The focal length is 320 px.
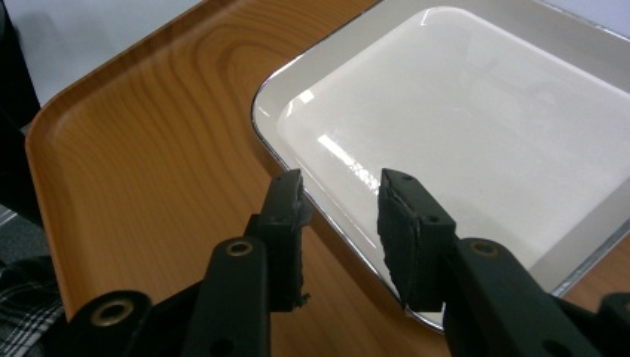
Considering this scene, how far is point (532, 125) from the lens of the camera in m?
0.148

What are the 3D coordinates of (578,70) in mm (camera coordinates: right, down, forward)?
(127, -52, 154)

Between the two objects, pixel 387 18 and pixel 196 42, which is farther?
pixel 196 42

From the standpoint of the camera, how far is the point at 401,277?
3.13 inches

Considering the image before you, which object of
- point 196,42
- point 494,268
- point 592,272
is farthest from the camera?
point 196,42

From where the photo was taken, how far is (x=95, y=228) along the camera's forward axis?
0.173 meters

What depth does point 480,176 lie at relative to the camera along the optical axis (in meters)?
0.143

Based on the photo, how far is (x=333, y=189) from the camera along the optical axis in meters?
0.155

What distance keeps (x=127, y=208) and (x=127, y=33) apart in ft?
0.530

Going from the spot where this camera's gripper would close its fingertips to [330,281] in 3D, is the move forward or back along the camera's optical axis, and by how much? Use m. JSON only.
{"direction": "forward", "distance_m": 0.025}

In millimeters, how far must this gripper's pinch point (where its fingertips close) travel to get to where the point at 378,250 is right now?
40

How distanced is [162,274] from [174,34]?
0.168m

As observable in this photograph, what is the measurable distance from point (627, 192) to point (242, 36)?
8.69 inches

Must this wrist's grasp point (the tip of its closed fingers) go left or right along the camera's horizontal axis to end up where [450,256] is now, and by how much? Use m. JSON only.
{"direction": "right", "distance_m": 0.020}

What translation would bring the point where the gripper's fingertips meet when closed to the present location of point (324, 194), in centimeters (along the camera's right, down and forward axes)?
(-0.4, 0.1, 4.2)

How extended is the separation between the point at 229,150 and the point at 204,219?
40 millimetres

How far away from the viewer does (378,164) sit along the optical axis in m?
0.156

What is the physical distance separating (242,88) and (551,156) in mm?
165

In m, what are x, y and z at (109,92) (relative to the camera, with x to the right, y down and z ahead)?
(-0.142, -0.059, 0.221)

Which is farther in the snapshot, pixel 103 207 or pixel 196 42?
pixel 196 42

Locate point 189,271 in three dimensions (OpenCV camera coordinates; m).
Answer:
(-0.059, 0.044, 0.152)

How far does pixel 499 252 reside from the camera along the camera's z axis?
0.066 m

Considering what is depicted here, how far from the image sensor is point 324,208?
0.147 meters

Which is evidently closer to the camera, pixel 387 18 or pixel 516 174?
pixel 516 174

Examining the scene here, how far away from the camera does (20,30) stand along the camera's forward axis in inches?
11.35

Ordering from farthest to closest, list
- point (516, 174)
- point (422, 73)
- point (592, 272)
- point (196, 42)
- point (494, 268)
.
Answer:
point (196, 42), point (422, 73), point (516, 174), point (592, 272), point (494, 268)

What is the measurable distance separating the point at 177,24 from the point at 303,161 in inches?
5.89
